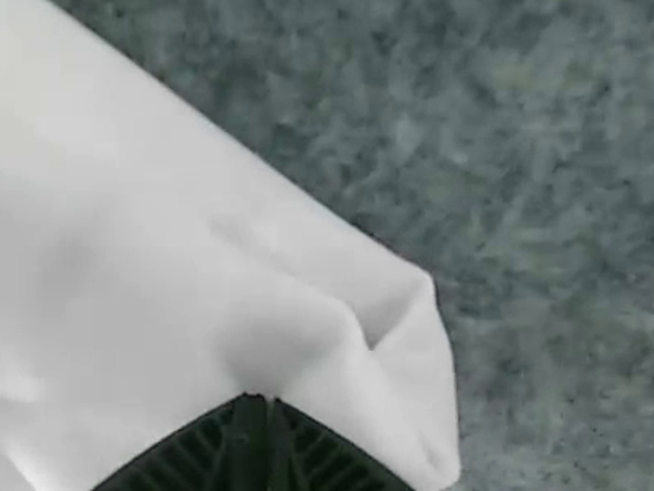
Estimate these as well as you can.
Tell me how far into the scene the spot at (424,227) sits, measured from the camera. Report lengths in metres. Answer in JSON.
Answer: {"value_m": 0.109}
Tell me how far into the scene the spot at (385,418) sits, measured from the camera. Report lengths in metres. Answer in JSON.
Answer: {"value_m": 0.119}
Tell me how far into the scene the spot at (234,204) sits, measured from the camera. Report lengths in metres. Answer in JSON.
Answer: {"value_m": 0.107}
Tell me how far into the scene the spot at (26,462) sits, measured from the camera. Report lengths in metres. Answer in JSON.
Answer: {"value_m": 0.139}
Tell me how far into the scene the spot at (121,485) sits, measured from the camera. Report lengths in metres. Answer in JSON.
Answer: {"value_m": 0.101}
